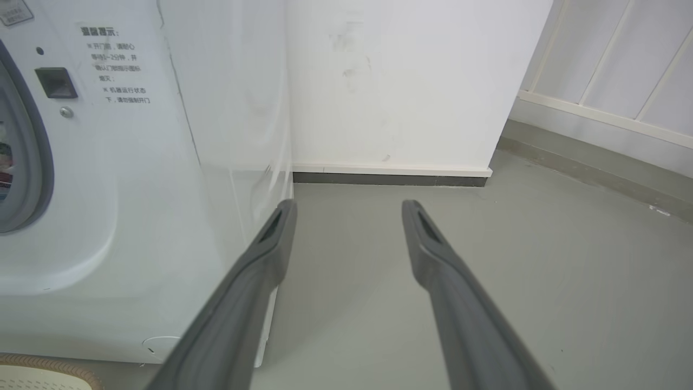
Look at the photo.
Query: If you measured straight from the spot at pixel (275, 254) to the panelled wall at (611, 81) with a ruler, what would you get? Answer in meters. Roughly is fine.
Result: ~1.59 m
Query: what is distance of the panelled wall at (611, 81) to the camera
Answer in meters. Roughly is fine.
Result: ~1.07 m
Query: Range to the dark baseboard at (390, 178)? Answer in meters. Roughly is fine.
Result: ~0.96 m
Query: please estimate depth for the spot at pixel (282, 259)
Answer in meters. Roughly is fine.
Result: ~0.09 m
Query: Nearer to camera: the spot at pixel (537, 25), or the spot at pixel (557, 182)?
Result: the spot at pixel (537, 25)
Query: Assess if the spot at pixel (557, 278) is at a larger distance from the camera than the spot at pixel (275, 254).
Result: yes
